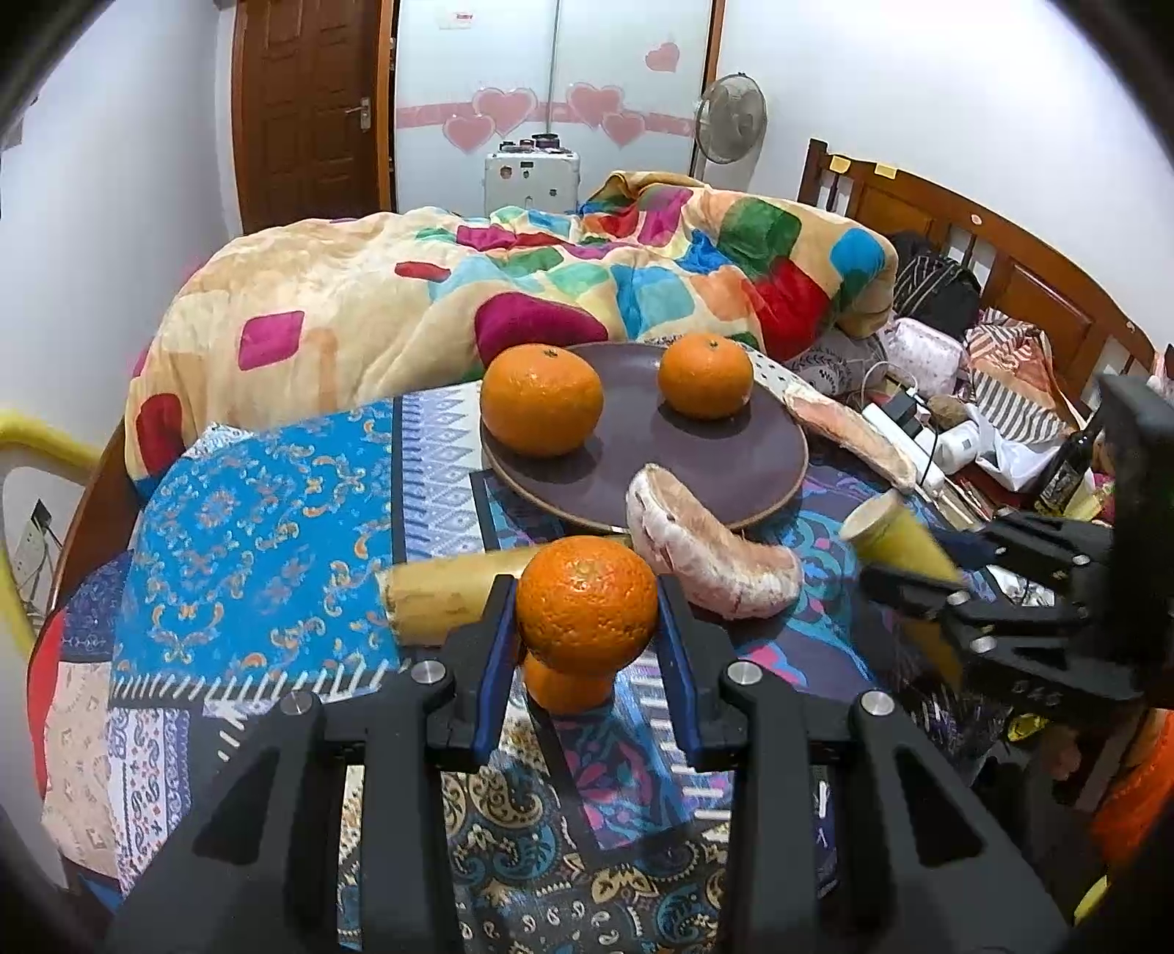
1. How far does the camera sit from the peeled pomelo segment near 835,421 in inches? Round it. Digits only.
10
